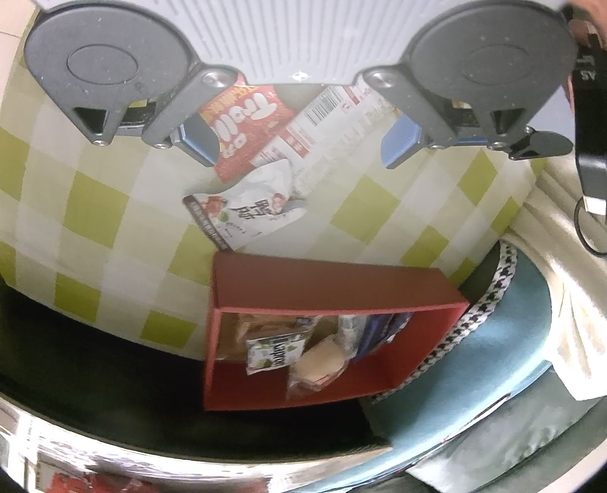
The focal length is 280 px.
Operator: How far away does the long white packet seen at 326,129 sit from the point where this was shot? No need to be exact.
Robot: 19cm
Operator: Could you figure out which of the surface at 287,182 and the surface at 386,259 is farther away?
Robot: The surface at 386,259
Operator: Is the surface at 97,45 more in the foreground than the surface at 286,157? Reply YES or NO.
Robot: YES
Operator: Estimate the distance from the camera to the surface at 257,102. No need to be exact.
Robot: 18cm
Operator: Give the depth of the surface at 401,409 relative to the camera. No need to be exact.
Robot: 34cm
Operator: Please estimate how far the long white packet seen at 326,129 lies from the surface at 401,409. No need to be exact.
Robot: 39cm
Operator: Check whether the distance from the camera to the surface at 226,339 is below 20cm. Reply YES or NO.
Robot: NO
